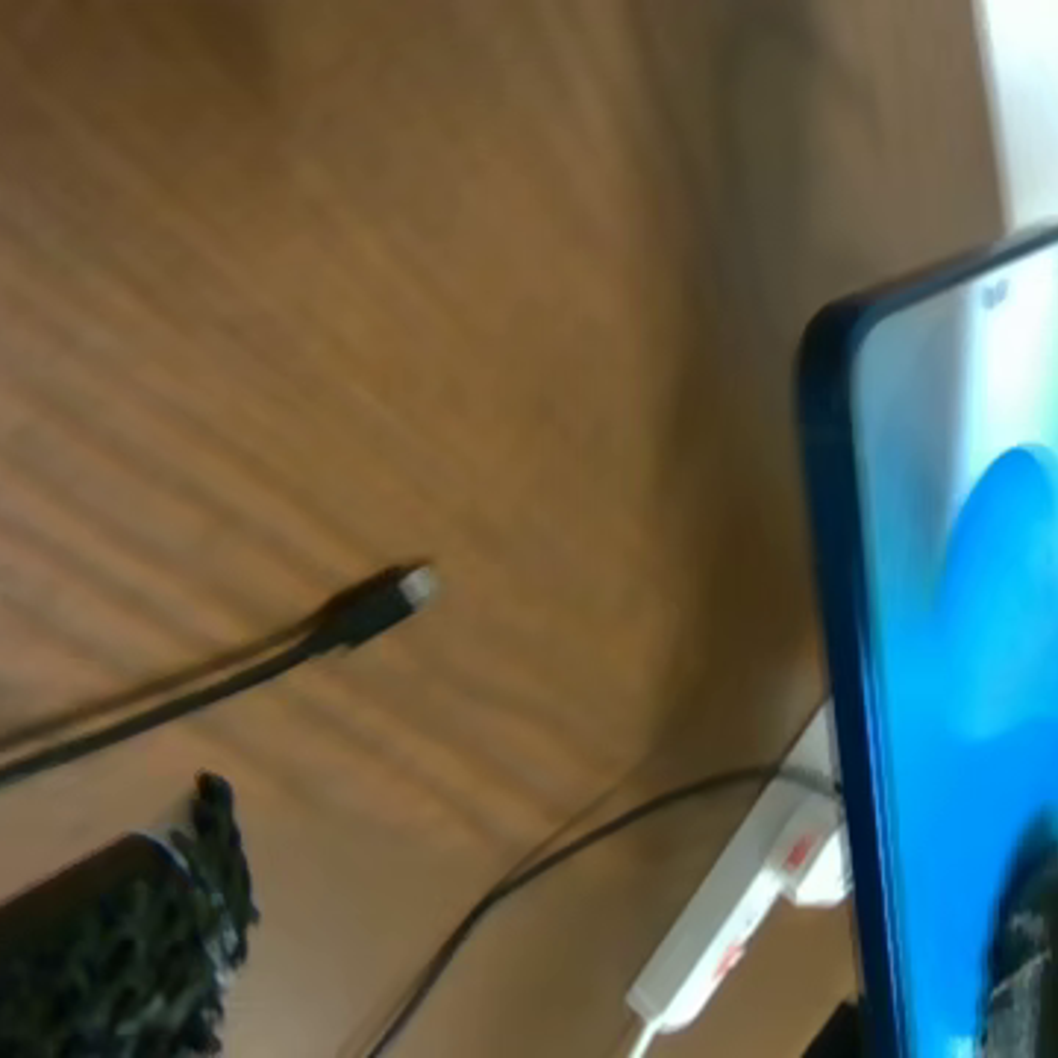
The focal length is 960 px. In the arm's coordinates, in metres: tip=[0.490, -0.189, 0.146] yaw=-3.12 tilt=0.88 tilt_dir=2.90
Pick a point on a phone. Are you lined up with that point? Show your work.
Phone: at (947, 380)
Where the gripper would land if lowered straight down: (48, 381)
Error right in the image ≈ 0.064 m
Error up in the image ≈ 0.027 m
Image right, in the arm's axes = (cos(yaw), sin(yaw)) = (cos(-3.12), sin(-3.12)) = (-1.000, -0.022)
Image up, in the arm's axes = (-sin(yaw), cos(yaw)) = (0.022, -1.000)
Move = error right * image right + error up * image up = 0.064 * (-1.000, -0.022) + 0.027 * (0.022, -1.000) = (-0.063, -0.028) m
Target = tip + move = (0.490, -0.189) + (-0.063, -0.028) = (0.427, -0.217) m
Distance to move = sqrt((-0.063)^2 + (-0.028)^2) = 0.069 m
Lined up (within 0.02 m)? 0.069 >= 0.02, so no
